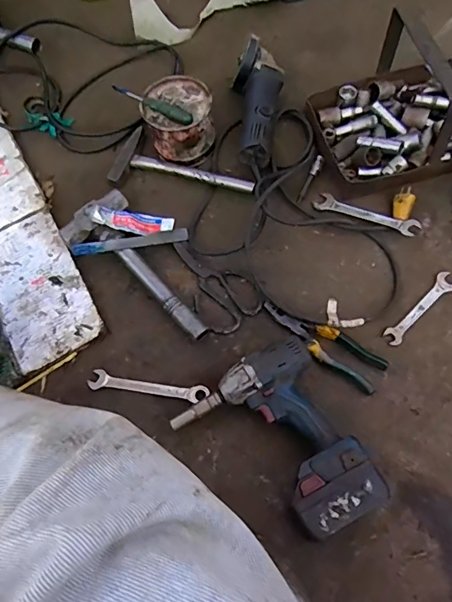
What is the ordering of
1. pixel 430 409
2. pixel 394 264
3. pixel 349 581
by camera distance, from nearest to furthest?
pixel 349 581, pixel 430 409, pixel 394 264

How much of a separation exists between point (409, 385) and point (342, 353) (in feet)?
0.328

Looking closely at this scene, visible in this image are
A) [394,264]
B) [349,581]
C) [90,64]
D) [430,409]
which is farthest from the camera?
[90,64]

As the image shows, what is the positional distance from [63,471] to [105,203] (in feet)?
1.993

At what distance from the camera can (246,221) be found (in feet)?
2.362

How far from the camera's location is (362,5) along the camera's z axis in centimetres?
90.6

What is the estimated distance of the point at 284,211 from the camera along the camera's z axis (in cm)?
73.8

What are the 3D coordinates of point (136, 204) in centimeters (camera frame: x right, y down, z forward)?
(-14.9, -16.0, 75.8)

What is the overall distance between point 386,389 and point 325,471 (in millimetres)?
164

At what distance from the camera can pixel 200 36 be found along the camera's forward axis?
2.845ft

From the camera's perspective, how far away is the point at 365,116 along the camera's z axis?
0.760m

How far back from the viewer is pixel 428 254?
695 millimetres

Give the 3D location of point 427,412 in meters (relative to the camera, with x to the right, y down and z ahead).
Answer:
(0.274, 0.152, 0.622)

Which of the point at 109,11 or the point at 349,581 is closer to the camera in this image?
the point at 349,581

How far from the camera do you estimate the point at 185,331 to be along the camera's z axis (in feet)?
2.257

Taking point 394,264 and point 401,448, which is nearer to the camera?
point 401,448

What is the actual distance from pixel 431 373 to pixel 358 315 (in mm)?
127

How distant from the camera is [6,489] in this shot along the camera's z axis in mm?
177

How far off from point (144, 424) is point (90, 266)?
26.7cm

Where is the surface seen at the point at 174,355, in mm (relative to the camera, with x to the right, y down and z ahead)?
(-76, 82, 681)

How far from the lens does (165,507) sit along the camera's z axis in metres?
0.165

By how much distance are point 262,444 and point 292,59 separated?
691 millimetres

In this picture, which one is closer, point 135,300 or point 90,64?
point 135,300
